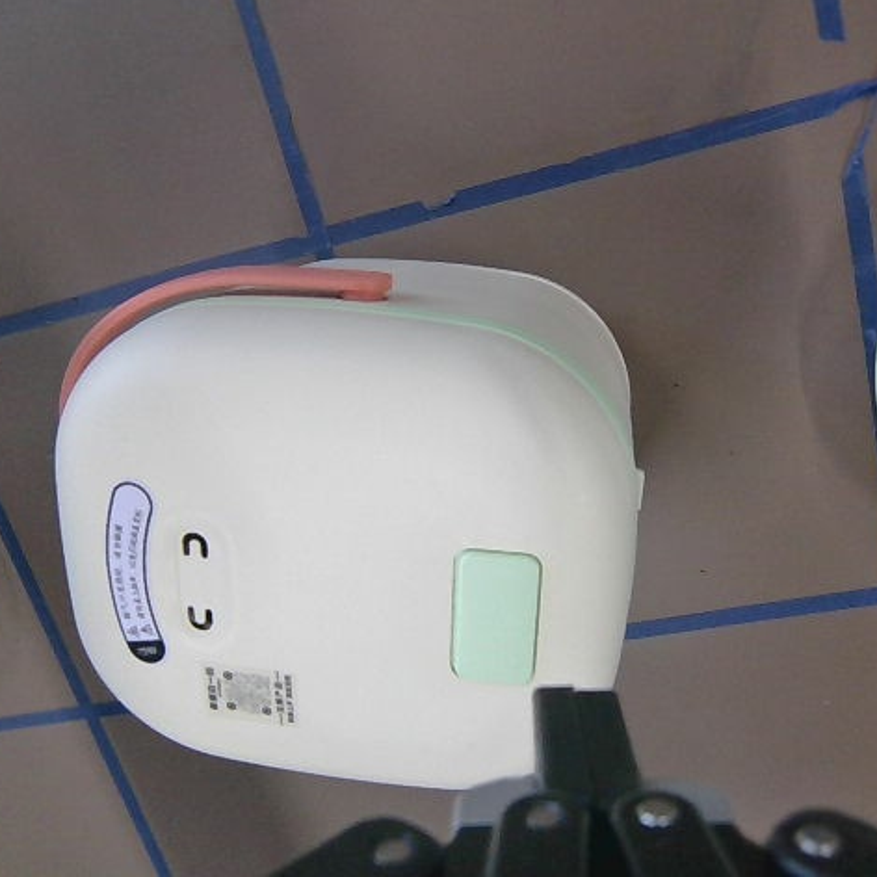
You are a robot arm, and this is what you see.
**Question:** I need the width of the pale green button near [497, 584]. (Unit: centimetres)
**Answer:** I'd put it at 2.4 centimetres.

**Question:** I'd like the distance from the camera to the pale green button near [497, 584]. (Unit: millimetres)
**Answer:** Looks like 252 millimetres.

